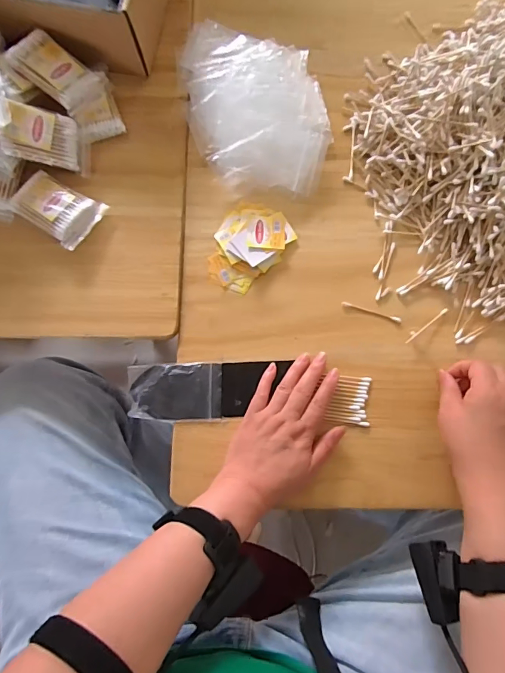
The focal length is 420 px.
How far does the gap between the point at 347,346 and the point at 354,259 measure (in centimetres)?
10.4

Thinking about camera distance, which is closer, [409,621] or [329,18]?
[409,621]

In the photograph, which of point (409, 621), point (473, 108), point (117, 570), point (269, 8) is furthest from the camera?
point (269, 8)

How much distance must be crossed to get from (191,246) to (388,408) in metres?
0.291

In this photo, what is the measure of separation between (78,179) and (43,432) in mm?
290

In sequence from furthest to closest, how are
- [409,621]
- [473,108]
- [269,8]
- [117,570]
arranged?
[269,8], [473,108], [409,621], [117,570]

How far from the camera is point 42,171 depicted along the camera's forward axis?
0.509 metres

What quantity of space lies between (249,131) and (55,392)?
38.2 centimetres

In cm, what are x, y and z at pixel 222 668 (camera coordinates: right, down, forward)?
(-2.4, 27.4, 33.7)

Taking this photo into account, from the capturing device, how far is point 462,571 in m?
0.356

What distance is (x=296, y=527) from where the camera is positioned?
89.5cm

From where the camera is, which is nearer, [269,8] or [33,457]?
[33,457]

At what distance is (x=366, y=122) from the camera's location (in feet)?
1.681

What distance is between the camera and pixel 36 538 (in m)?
0.440

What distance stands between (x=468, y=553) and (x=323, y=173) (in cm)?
43.1

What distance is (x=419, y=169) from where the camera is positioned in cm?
48.3

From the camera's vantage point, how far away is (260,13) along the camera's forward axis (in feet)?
2.378

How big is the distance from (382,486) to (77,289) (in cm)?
41.2

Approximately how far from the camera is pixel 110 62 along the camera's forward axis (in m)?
0.536

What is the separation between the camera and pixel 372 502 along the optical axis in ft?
1.458

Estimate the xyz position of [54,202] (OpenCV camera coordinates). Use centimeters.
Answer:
(-21.8, -14.7, 49.6)

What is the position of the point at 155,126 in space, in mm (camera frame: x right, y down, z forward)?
(-114, -250, 531)

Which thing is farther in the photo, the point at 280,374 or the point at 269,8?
the point at 269,8
